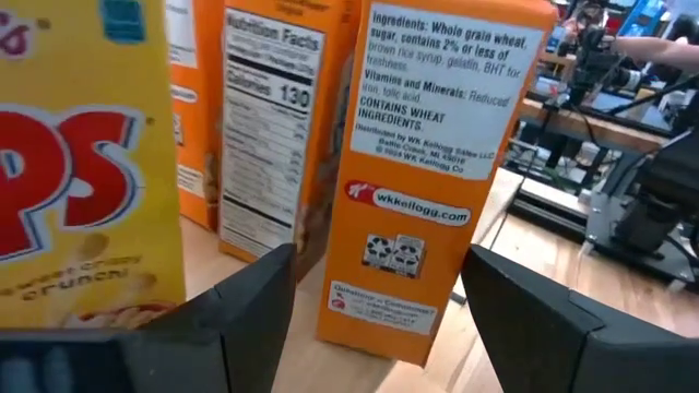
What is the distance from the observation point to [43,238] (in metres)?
0.065

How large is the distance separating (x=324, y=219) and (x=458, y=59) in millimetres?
93

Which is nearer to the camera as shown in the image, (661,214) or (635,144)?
(661,214)

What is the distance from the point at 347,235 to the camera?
103 mm

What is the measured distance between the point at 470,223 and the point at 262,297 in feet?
0.178

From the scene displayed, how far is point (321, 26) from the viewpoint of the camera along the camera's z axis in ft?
0.340

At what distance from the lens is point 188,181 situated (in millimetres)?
167

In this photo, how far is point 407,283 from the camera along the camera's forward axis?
0.346ft

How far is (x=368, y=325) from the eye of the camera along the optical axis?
4.71 inches

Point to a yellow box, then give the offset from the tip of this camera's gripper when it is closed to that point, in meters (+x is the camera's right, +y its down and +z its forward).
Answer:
[75, 164], offset (-0.061, -0.026, -0.045)

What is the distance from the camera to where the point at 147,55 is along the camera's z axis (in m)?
0.066

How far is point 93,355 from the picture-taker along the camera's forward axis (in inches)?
1.42

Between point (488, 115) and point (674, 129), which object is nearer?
point (488, 115)

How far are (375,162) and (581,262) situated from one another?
50.6cm

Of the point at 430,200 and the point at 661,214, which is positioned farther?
the point at 661,214

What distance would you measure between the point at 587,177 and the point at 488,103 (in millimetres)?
2837

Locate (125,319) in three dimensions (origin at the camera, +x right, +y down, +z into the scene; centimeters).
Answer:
(-5.8, 3.1, 8.9)

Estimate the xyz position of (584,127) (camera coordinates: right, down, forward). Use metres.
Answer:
(0.882, -0.274, 1.326)
